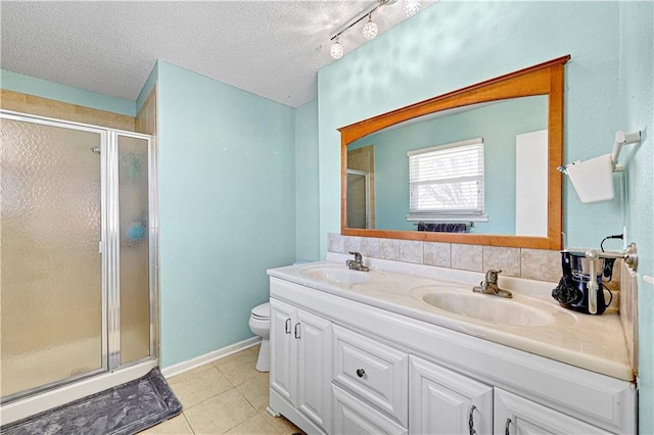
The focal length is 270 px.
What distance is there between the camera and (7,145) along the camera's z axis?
66.7 inches

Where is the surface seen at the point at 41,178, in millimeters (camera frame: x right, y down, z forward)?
(-1893, -261, 1804)

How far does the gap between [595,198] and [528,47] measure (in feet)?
2.40

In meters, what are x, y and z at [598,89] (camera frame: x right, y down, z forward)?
(1.05, -0.49, 1.05)

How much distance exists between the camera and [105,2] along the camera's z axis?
150cm

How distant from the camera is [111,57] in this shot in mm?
2023

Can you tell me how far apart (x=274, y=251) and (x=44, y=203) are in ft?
5.64

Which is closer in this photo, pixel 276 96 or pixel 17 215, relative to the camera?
pixel 17 215

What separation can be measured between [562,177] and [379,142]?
3.27 feet

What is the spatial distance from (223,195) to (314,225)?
0.91m

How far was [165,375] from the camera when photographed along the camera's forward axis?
6.66ft

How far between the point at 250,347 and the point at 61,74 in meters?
2.83

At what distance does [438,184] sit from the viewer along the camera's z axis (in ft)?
5.07

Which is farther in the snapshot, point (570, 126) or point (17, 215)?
point (17, 215)

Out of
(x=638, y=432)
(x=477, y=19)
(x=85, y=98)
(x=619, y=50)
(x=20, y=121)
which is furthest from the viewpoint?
(x=85, y=98)

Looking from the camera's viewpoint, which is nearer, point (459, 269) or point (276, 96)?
point (459, 269)

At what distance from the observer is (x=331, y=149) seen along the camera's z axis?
6.98 ft

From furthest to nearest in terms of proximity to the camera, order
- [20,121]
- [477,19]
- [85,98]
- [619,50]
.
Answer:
[85,98] > [20,121] > [477,19] > [619,50]

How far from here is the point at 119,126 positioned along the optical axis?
276 cm

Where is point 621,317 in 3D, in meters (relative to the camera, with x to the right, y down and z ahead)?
(0.94, 0.32, 0.87)

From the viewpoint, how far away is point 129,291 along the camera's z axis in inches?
83.0

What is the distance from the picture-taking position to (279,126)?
2.82 metres

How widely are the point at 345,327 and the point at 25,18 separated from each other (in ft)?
8.33
